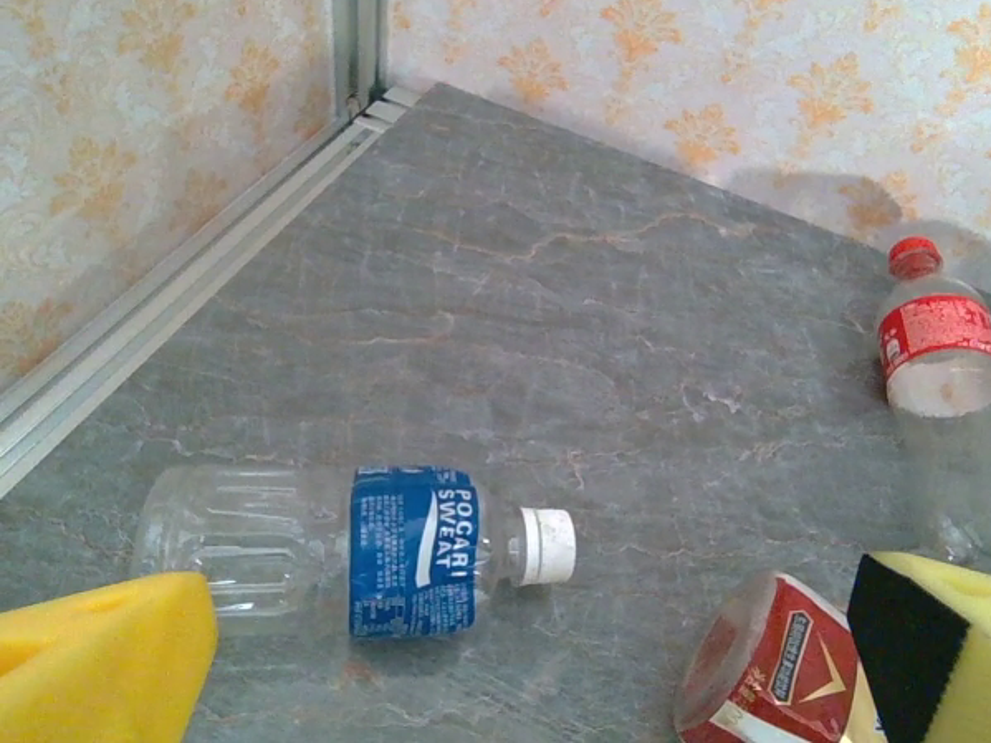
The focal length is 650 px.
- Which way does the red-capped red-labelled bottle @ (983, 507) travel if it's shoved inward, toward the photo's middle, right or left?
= left
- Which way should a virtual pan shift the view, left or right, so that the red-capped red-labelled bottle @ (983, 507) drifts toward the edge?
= left
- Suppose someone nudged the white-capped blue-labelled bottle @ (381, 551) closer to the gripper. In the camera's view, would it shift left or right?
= right
